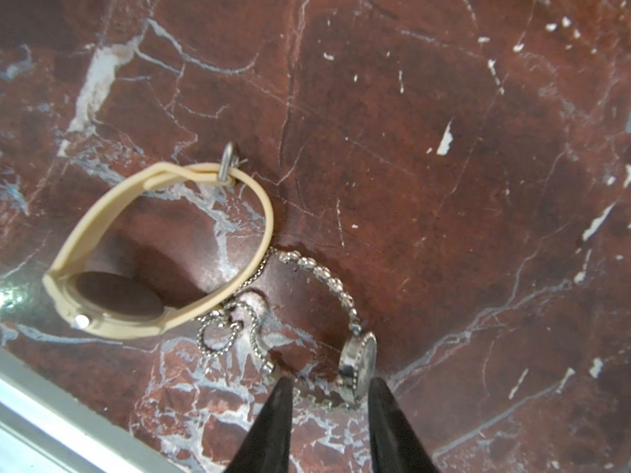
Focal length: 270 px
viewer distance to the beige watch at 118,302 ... 96 millimeters
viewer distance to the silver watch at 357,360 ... 103 millimeters
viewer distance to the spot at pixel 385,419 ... 71 millimeters
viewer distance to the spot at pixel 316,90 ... 108 millimeters
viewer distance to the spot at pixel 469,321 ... 114 millimeters
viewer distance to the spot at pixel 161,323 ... 99 millimeters
